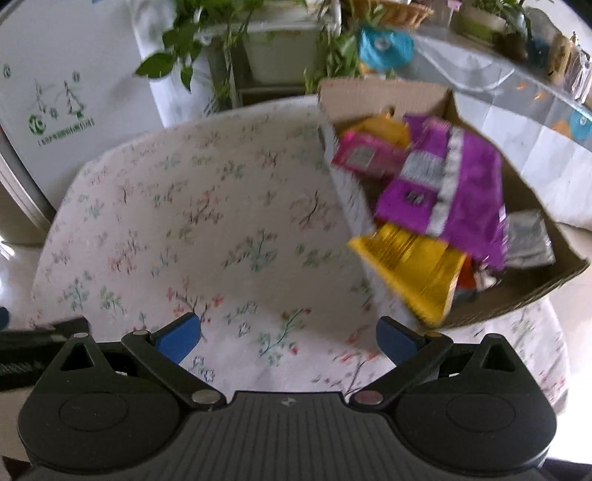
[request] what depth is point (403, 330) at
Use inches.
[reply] 3.9
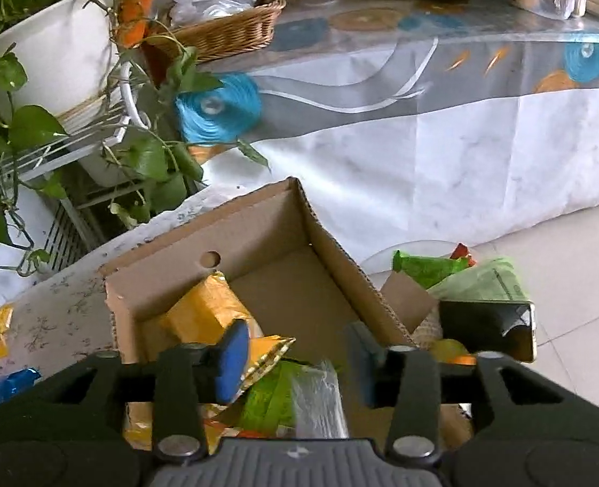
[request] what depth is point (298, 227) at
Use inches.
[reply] 14.6
